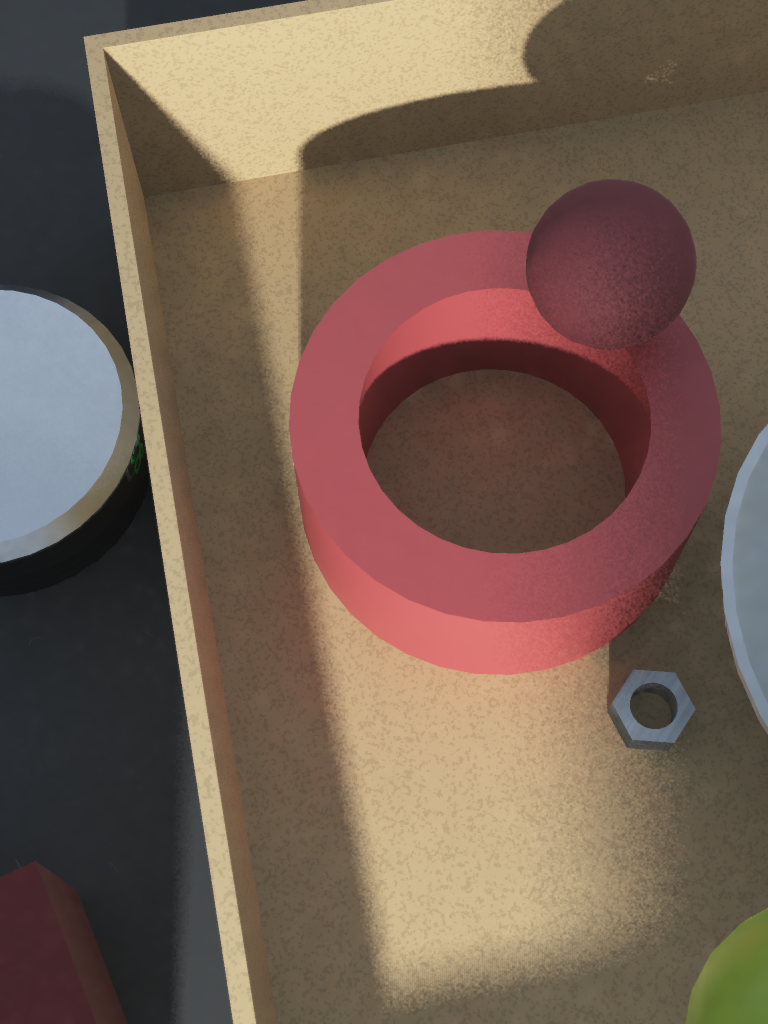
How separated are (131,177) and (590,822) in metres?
0.219

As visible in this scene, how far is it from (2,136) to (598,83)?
19.0 centimetres

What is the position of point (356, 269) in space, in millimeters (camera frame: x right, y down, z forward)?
(-8, -74, 470)

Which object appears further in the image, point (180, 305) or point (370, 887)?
point (180, 305)

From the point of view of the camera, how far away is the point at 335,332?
0.408m

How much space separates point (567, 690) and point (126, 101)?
0.679ft

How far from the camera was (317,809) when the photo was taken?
1.342 ft

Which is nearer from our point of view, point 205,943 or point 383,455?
point 205,943

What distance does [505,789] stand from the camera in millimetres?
411

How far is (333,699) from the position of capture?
0.420 metres

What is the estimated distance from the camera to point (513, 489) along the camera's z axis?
442 mm

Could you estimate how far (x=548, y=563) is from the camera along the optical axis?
1.257ft

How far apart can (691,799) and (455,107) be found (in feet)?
0.713

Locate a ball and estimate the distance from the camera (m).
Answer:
(611,264), 0.369 m

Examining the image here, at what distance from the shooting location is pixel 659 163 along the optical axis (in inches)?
19.01

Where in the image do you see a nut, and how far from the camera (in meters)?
(661,688), 0.413 meters

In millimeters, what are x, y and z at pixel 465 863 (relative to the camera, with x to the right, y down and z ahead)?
(21, 93, 403)

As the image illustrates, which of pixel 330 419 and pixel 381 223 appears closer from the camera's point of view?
pixel 330 419

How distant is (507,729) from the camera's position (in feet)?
1.367
